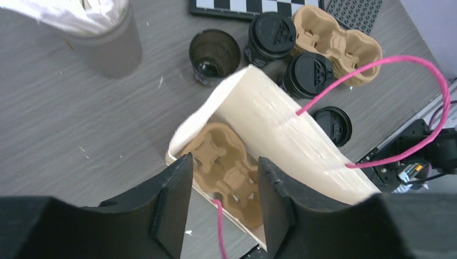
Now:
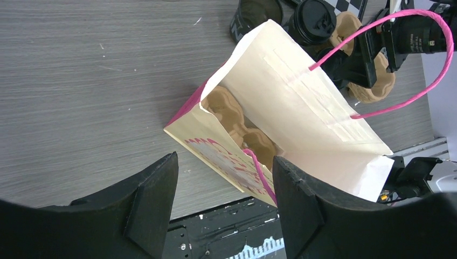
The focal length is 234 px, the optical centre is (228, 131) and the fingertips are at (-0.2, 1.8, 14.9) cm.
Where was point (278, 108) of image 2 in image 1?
[275, 149]
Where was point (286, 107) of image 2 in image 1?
[282, 149]
